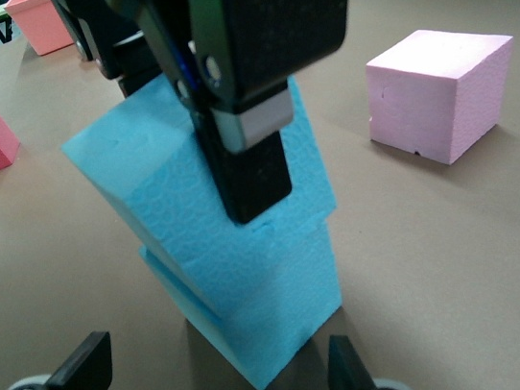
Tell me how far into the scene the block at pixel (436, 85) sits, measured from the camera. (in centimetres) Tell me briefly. The z-distance from the camera to the block at pixel (436, 85) is 22.1 centimetres.
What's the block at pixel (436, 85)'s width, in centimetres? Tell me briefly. The physical width of the block at pixel (436, 85) comes out to 8.9 centimetres.
